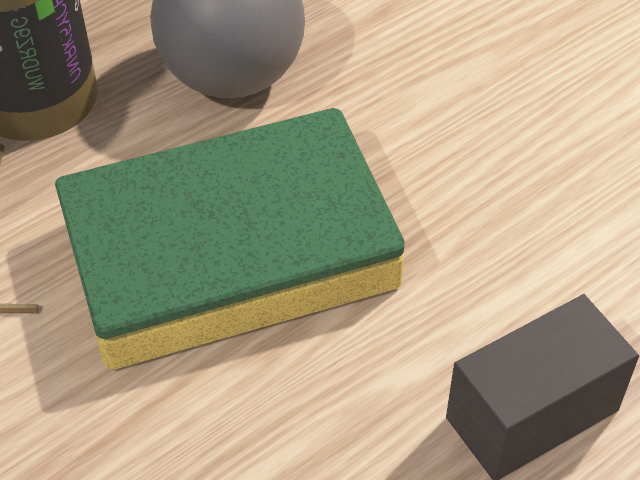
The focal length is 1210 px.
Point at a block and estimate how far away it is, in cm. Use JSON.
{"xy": [539, 386], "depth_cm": 34.6}
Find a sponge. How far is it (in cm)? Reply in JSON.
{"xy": [228, 236], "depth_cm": 39.0}
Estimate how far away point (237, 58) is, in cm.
42.5
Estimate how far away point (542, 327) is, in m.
0.358
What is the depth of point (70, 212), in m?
0.397
